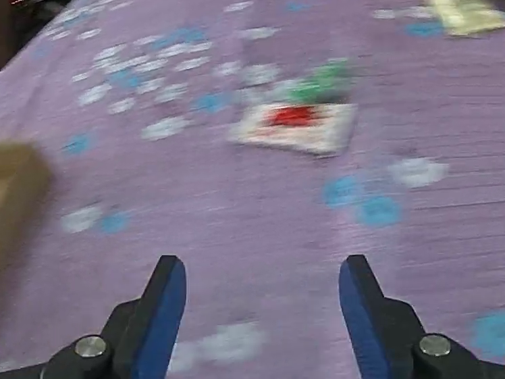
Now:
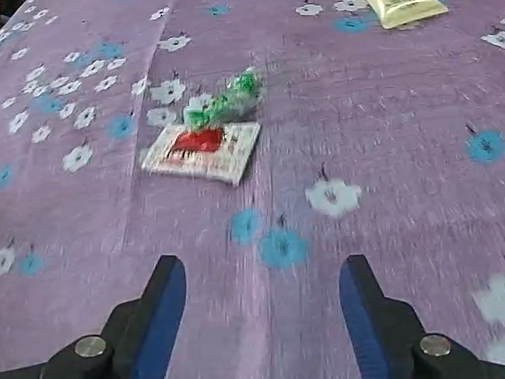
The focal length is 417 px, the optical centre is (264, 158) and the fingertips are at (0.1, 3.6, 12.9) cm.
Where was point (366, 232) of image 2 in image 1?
[445, 202]
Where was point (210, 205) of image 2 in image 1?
[301, 174]
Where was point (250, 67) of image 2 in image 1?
[332, 59]
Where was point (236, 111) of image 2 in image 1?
[326, 94]
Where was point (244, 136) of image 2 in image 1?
[337, 115]
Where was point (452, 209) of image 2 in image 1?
out of view
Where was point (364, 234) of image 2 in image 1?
[443, 204]
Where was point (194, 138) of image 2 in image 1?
[286, 115]
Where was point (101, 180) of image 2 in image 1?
[190, 149]
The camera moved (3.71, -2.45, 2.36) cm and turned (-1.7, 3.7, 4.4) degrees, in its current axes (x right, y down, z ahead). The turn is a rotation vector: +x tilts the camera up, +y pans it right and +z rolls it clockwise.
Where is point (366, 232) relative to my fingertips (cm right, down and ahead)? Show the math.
In image 1: (445, 202)
Lens distortion: noticeable, but triangulation still works here
With the camera's turn undone = (445, 202) rotated by (1.7, -3.7, -4.4) degrees = (416, 176)
Parallax in y = 176 - 232 = -56 px
Pixels from centre = 176 - 158 = 18 px
Depth = (focal length * move down - pixels from centre * move ahead) / parallax = (417 * (-2.45) - 18 * 2.36) / (-56) = (-1021.65 - 42.48) / (-56) = -1064.13 / (-56) = 19.0 cm
Right of the camera ≈ 4.8 cm
Down from the camera ≈ 3.5 cm
From the fingertips = (right, down, depth) - fingertips = (4.8, 3.5, 19.0) - (0.1, 3.6, 12.9) = (4.7, -0.1, 6.1) cm
Between the fingers? no
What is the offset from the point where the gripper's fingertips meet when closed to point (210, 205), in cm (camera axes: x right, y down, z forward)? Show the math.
In image 1: (301, 174)
Lens distortion: small
With the camera's turn undone = (301, 174) rotated by (1.7, -3.7, -4.4) degrees = (275, 160)
Parallax in x = 275 - 210 = 65 px
Pixels from centre = 275 - 264 = 11 px
Depth = (focal length * move right - pixels from centre * move ahead) / parallax = (417 * 3.71 - 11 * 2.36) / 65 = (1547.07 - 25.96) / 65 = 1521.11 / 65 = 23.4 cm
Right of the camera = (x - centre x) * depth / focal length = (210 - 264) * 23.4 / 417 = -3.0 cm
Down from the camera = (y - centre y) * depth / focal length = (205 - 158) * 23.4 / 417 = 2.6 cm
From the fingertips = (right, down, depth) - fingertips = (-3.0, 2.6, 23.4) - (0.1, 3.6, 12.9) = (-3.1, -1.0, 10.5) cm
Between the fingers? no
